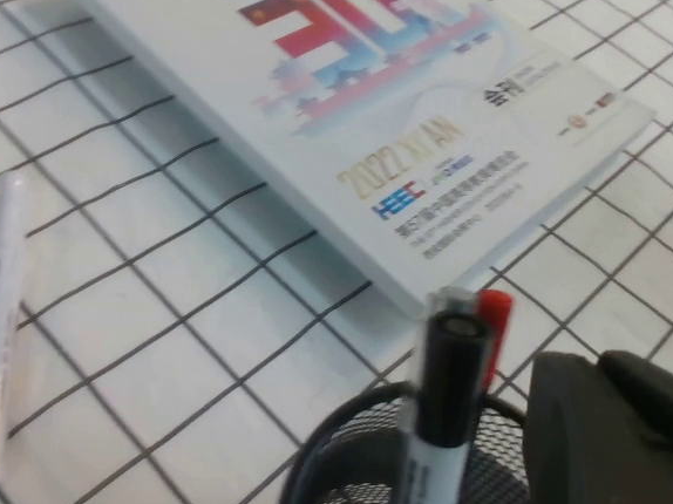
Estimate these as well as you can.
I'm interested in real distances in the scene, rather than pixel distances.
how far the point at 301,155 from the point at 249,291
7.3 centimetres

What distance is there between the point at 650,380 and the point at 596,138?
32.1 centimetres

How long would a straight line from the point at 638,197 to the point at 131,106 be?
29.1 centimetres

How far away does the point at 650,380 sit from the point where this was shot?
10.2 centimetres

